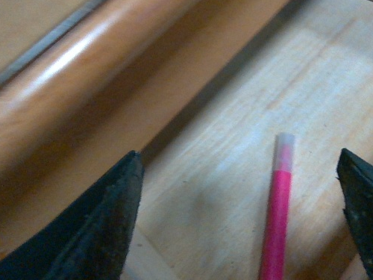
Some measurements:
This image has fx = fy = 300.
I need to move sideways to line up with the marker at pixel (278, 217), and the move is 2 in right.
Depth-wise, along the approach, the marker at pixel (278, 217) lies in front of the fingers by 3 in.
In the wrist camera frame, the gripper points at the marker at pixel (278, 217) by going down.
